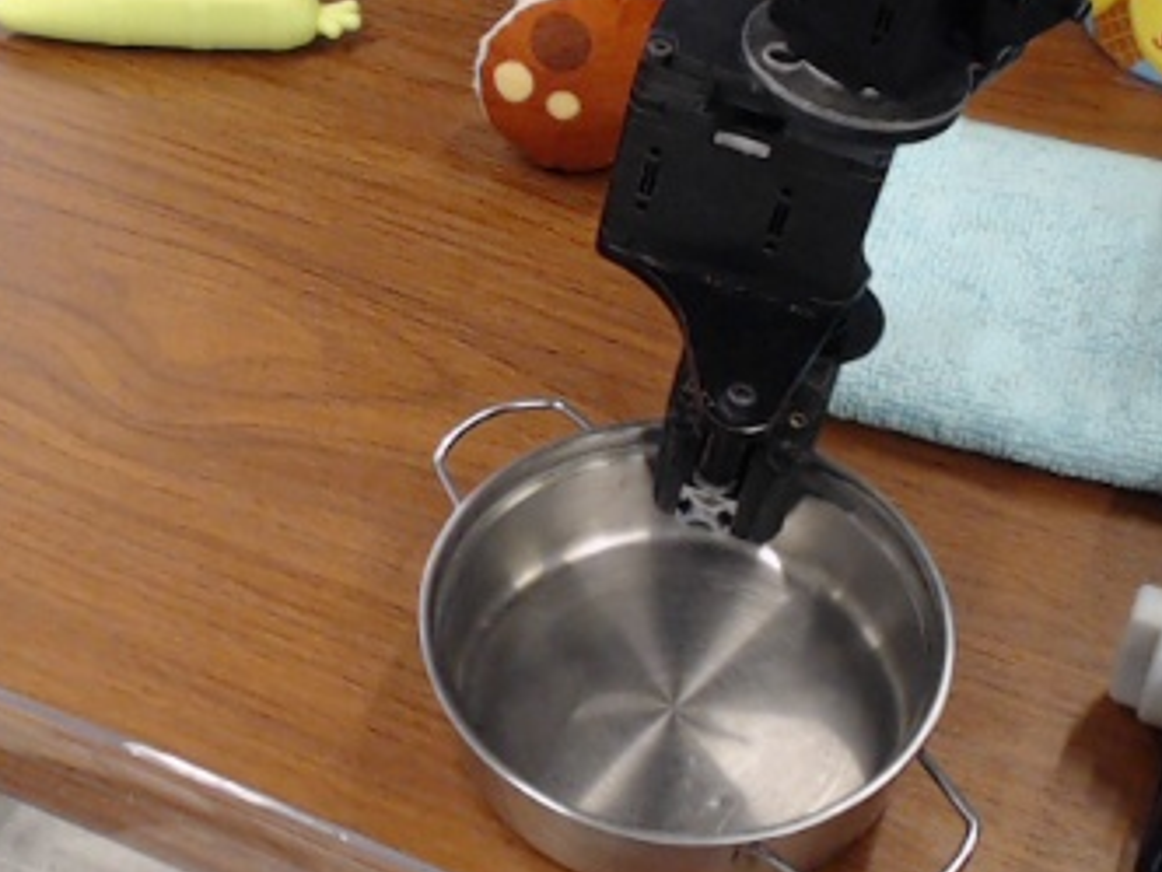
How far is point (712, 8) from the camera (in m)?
0.374
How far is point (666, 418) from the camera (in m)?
0.406
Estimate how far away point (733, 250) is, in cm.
38.4
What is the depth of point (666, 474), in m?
0.416
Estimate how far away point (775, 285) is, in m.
0.385
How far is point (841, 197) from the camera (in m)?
0.369
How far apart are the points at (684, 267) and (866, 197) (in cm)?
3.8
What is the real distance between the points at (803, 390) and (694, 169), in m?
0.047
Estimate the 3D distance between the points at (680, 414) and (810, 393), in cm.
2.6
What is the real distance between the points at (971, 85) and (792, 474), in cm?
8.2
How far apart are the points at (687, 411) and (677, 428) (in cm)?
0.5
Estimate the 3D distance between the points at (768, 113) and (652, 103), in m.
0.020
